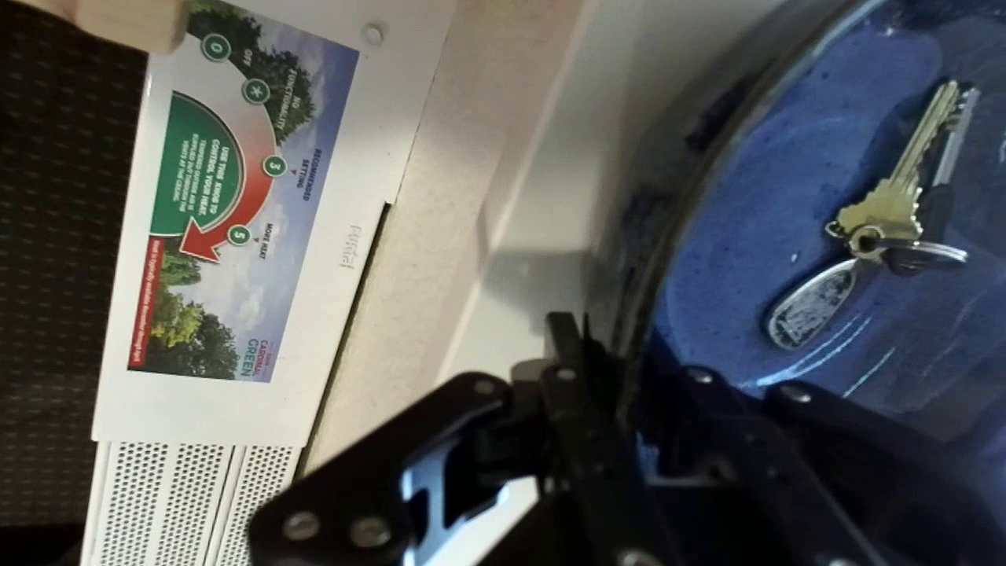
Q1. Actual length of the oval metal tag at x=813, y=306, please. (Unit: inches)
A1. In the real world, the longest dimension of the oval metal tag at x=813, y=306 is about 1.4 inches.

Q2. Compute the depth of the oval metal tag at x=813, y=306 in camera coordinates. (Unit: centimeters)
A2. The depth of the oval metal tag at x=813, y=306 is 18.3 centimeters.

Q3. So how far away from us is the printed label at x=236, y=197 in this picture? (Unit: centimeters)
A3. In this image, the depth of the printed label at x=236, y=197 is roughly 30.1 centimeters.

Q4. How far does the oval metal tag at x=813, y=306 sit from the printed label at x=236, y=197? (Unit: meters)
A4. Going straight from the printed label at x=236, y=197 to the oval metal tag at x=813, y=306 covers 0.270 meters.

